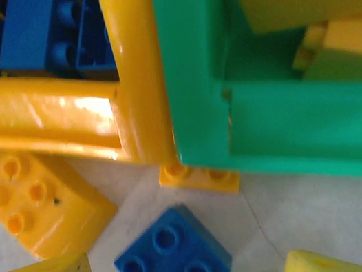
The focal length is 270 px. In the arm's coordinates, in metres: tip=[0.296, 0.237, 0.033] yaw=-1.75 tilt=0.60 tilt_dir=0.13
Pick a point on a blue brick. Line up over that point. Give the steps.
Blue brick: at (171, 266)
Where the gripper would land: (186, 265)
Offset right in the picture ≈ -0.005 m
Offset up in the picture ≈ 0.000 m
Picture right, in the arm's axes = (cos(yaw), sin(yaw)) = (cos(-1.75), sin(-1.75)) = (-0.178, -0.984)
Picture up, in the arm's axes = (-sin(yaw), cos(yaw)) = (0.984, -0.178)
Move = offset right × picture right + offset up × picture up = -0.005 × (-0.178, -0.984) + 0.000 × (0.984, -0.178) = (0.001, 0.005) m
Goal = tip + move = (0.296, 0.237) + (0.001, 0.005) = (0.297, 0.242) m
Length of the move = √(0.001² + 0.005²) = 0.005 m
Lined up already (within 0.02 m)? 0.005 < 0.02, so yes
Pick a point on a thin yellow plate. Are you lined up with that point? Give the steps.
Thin yellow plate: at (199, 177)
Where the gripper would land: (186, 265)
Offset right in the picture ≈ 0.004 m
Offset up in the picture ≈ 0.031 m
Picture right, in the arm's axes = (cos(yaw), sin(yaw)) = (cos(-1.75), sin(-1.75)) = (-0.178, -0.984)
Picture up, in the arm's axes = (-sin(yaw), cos(yaw)) = (0.984, -0.178)
Move = offset right × picture right + offset up × picture up = 0.004 × (-0.178, -0.984) + 0.031 × (0.984, -0.178) = (0.030, -0.009) m
Goal = tip + move = (0.296, 0.237) + (0.030, -0.009) = (0.326, 0.228) m
Length of the move = √(0.030² + (-0.009)²) = 0.031 m
Lined up (within 0.02 m)? 0.031 ≥ 0.02, so no
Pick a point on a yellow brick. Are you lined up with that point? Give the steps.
Yellow brick: at (40, 210)
Where the gripper would land: (186, 265)
Offset right in the picture ≈ -0.059 m
Offset up in the picture ≈ 0.019 m
Picture right, in the arm's axes = (cos(yaw), sin(yaw)) = (cos(-1.75), sin(-1.75)) = (-0.178, -0.984)
Picture up, in the arm's axes = (-sin(yaw), cos(yaw)) = (0.984, -0.178)
Move = offset right × picture right + offset up × picture up = -0.059 × (-0.178, -0.984) + 0.019 × (0.984, -0.178) = (0.029, 0.055) m
Goal = tip + move = (0.296, 0.237) + (0.029, 0.055) = (0.325, 0.292) m
Length of the move = √(0.029² + 0.055²) = 0.062 m
Lined up (within 0.02 m)? 0.062 ≥ 0.02, so no
